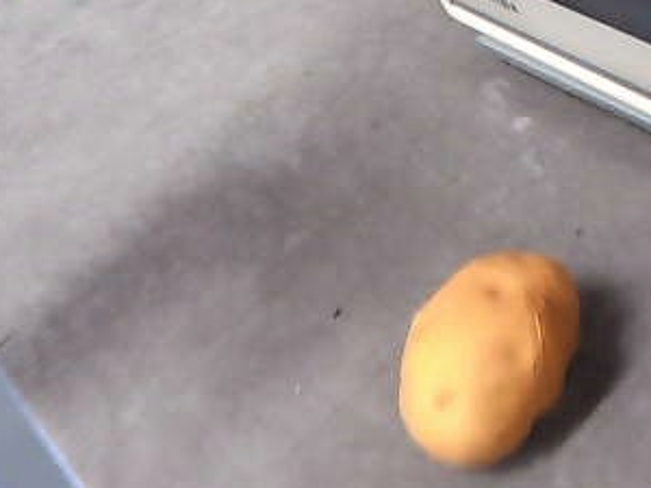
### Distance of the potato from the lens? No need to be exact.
About 38 centimeters from the camera.

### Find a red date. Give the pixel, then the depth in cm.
I can't answer that: there isn't a red date in the photo.

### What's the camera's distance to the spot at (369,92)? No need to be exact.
Somewhere near 58 centimeters.

